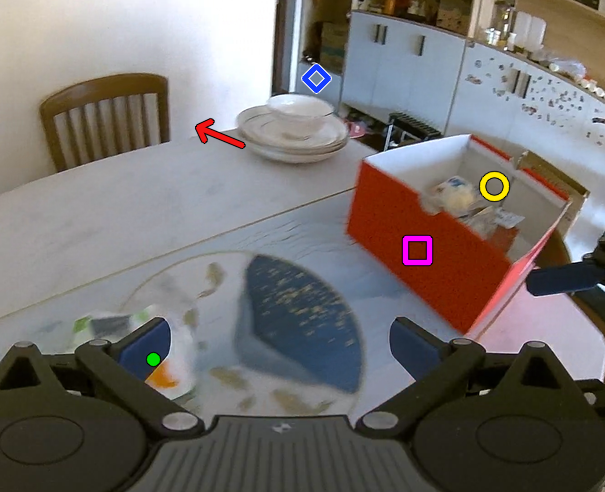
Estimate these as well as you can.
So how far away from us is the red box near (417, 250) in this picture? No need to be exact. about 351 millimetres
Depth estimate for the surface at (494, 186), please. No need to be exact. about 497 millimetres
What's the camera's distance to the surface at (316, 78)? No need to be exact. about 2689 millimetres
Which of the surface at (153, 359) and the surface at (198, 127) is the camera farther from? the surface at (198, 127)
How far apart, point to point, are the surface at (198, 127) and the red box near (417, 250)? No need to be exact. about 1108 millimetres
